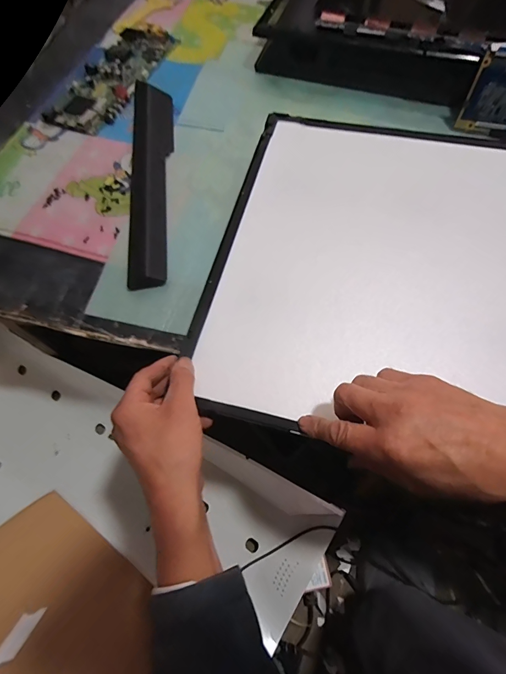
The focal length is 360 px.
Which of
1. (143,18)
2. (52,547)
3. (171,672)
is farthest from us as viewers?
(143,18)

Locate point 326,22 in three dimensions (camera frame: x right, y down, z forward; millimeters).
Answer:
(114, -484, 552)

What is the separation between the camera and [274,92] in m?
0.588

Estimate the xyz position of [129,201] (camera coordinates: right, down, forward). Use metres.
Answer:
(-0.170, -0.186, 0.492)

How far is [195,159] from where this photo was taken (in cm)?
53.0

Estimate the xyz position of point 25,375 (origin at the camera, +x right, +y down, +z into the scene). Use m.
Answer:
(-0.442, 0.074, 0.696)

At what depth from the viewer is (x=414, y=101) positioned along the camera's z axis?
58.2cm

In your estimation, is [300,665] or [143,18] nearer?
[300,665]

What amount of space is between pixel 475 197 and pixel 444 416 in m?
0.381

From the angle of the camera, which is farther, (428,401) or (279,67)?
(279,67)

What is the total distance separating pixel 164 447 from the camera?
0.287 meters

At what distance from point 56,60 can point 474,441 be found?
858 millimetres

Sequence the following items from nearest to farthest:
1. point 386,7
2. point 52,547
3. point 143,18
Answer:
point 52,547 → point 143,18 → point 386,7

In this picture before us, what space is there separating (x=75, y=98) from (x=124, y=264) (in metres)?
0.352

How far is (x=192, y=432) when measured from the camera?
0.994 feet

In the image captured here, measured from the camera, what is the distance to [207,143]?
54.7 cm

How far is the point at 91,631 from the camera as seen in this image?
12.24 inches

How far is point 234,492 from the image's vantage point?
0.578 meters

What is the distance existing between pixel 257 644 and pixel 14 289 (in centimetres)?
44.8

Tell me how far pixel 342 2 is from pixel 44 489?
177.1cm

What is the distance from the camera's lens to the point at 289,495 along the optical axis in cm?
53.7

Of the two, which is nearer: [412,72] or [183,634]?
[183,634]

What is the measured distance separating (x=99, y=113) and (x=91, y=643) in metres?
0.669
